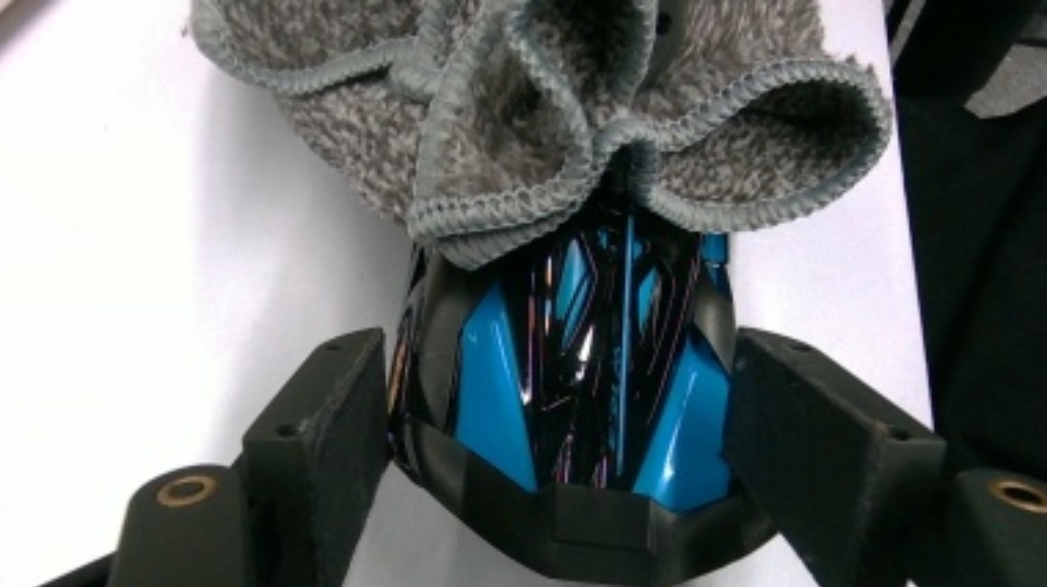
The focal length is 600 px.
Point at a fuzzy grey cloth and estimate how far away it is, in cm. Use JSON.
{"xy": [472, 103], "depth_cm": 9.2}
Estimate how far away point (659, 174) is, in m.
0.09
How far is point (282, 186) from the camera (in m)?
0.16
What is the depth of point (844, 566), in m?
0.07
